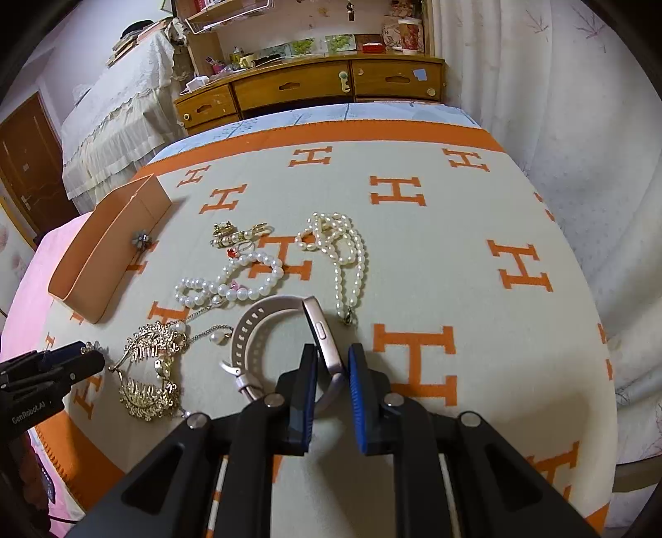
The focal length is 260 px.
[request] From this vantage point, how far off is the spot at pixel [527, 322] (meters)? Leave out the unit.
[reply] 0.122
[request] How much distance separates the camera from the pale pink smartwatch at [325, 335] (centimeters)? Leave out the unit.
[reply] 11.6
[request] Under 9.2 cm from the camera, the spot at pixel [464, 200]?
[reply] No.
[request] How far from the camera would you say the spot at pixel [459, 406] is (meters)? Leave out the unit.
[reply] 0.106
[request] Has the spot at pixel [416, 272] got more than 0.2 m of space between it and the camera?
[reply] No.
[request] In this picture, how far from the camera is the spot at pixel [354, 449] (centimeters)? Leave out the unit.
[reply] 10.3
